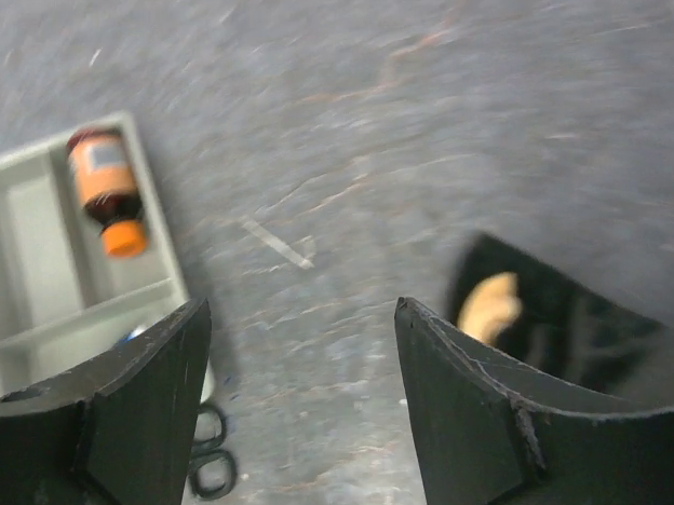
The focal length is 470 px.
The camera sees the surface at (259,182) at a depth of 38.6 cm.
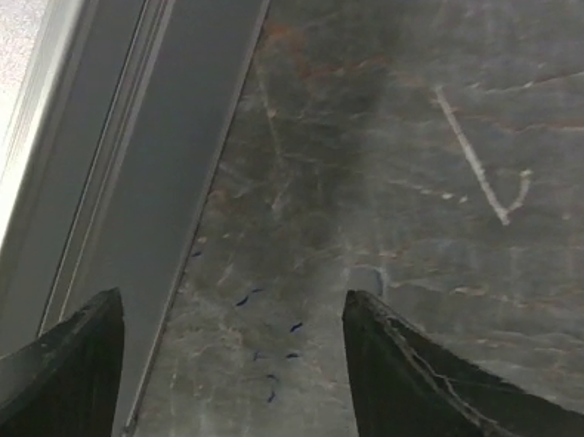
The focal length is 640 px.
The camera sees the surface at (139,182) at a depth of 21.1 cm.
